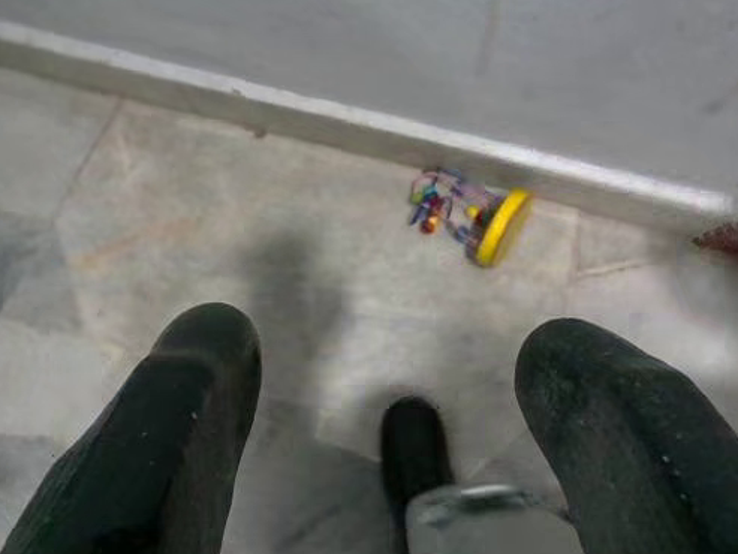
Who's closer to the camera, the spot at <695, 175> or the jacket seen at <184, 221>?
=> I can't tell, because I don't see any jacket.
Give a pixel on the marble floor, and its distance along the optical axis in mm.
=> <160, 228>, 703 millimetres
